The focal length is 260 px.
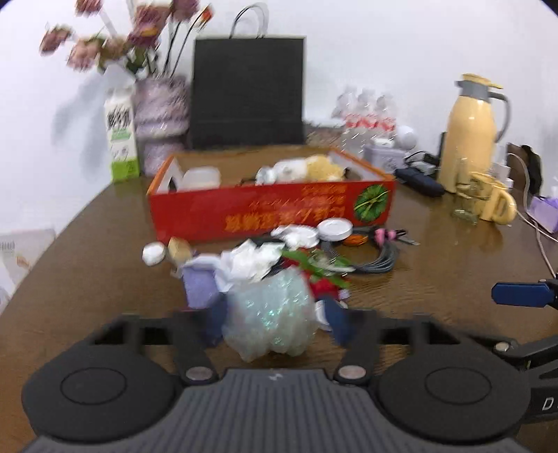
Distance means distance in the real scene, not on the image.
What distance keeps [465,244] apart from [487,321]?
0.554ft

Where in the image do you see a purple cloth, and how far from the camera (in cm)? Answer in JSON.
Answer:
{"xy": [198, 289], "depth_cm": 21.9}

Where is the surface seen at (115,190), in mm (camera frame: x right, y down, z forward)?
(-357, -95, 491)

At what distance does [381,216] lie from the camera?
14.11 inches

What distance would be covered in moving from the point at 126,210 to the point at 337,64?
63.3 centimetres

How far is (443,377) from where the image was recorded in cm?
4.7

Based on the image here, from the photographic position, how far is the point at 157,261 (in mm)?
271

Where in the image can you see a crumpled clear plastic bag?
(272, 307)

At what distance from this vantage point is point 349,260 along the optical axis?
28.5 cm

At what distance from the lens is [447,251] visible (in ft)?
1.001

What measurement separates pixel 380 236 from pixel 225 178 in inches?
12.69

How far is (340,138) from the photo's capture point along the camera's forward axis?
1.968 feet

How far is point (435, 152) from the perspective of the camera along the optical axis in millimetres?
769

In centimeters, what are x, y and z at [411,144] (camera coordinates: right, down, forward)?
(40.3, -26.7, 67.2)

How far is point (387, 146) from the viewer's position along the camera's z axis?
24.13 inches

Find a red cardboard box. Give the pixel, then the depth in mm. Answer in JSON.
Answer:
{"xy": [243, 212], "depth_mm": 301}

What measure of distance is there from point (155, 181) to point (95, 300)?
0.532ft

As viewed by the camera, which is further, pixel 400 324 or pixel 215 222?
pixel 215 222

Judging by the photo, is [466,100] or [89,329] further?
[466,100]

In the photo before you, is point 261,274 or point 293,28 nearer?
point 261,274
